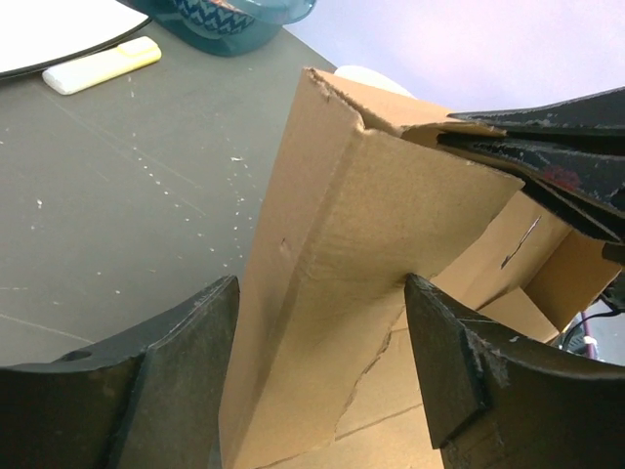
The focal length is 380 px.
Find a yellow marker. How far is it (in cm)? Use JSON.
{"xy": [70, 77], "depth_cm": 29.9}
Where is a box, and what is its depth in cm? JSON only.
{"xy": [367, 205], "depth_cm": 11.4}
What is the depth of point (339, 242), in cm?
11.9
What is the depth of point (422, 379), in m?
0.12
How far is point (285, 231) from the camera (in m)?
0.14
